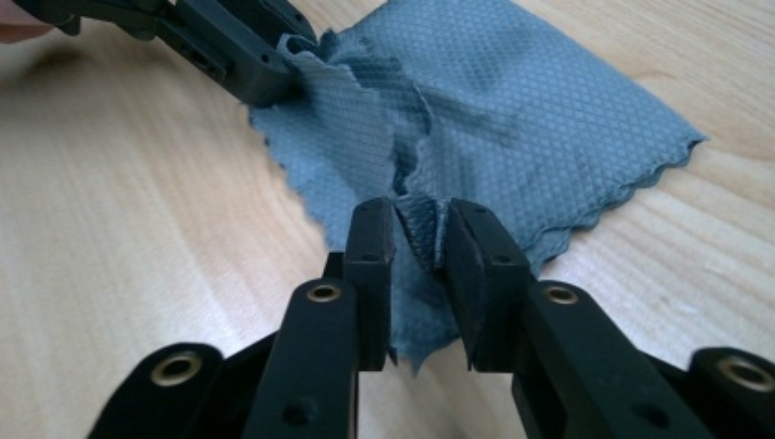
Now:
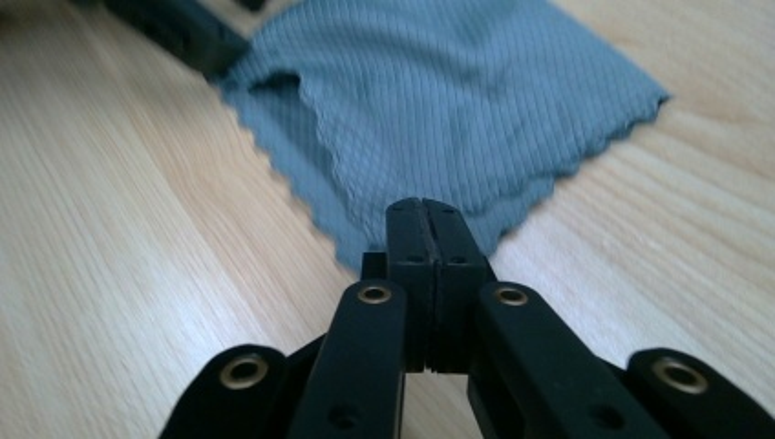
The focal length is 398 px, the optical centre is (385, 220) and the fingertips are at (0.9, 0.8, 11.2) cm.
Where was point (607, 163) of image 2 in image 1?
[632, 213]
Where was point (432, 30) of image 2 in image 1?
[442, 77]
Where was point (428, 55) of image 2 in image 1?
[438, 101]
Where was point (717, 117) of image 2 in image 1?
[761, 158]
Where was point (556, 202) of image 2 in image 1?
[573, 256]
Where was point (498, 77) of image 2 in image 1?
[509, 122]
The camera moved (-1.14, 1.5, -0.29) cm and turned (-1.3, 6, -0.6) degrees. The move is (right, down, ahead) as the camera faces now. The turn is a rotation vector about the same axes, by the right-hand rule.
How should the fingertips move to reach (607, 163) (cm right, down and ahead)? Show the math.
Same point in image 1: (632, 213)
Lens distortion: small
Without the rotation = (632, 213) rotated by (1.3, -6, 0.6) degrees = (578, 207)
Disparity in y = 207 - 163 = 44 px
Pixels from centre = 207 - 220 = -13 px
Depth = (focal length × move down - pixels from centre × move ahead) / disparity = (398 × 1.5 - (-13) × (-0.29)) / 44 = (597 - 3.77) / 44 = 593.23 / 44 = 13.5 cm
Right of the camera = (x - centre x) × depth / focal length = (607 - 385) × 13.5 / 398 = 7.5 cm
Down from the camera = (y - centre y) × depth / focal length = (163 - 220) × 13.5 / 398 = -1.9 cm
Offset = (right, down, depth) - fingertips = (7.5, -1.9, 13.5) - (0.9, 0.8, 11.2) = (6.6, -2.7, 2.3) cm
Would closing now pinch that exact spot? no
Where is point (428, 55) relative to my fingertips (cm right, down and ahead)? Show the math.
Same point in image 1: (438, 101)
Lens distortion: small
Without the rotation = (438, 101) rotated by (1.3, -6, 0.6) degrees = (398, 93)
Disparity in y = 93 - 55 = 38 px
Pixels from centre = 93 - 220 = -127 px
Depth = (focal length × move down - pixels from centre × move ahead) / disparity = (398 × 1.5 - (-127) × (-0.29)) / 38 = (597 - 36.83) / 38 = 560.17 / 38 = 14.7 cm
Right of the camera = (x - centre x) × depth / focal length = (428 - 385) × 14.7 / 398 = 1.6 cm
Down from the camera = (y - centre y) × depth / focal length = (55 - 220) × 14.7 / 398 = -6.1 cm
Offset = (right, down, depth) - fingertips = (1.6, -6.1, 14.7) - (0.9, 0.8, 11.2) = (0.7, -6.9, 3.5) cm
Would closing now pinch that exact spot? no
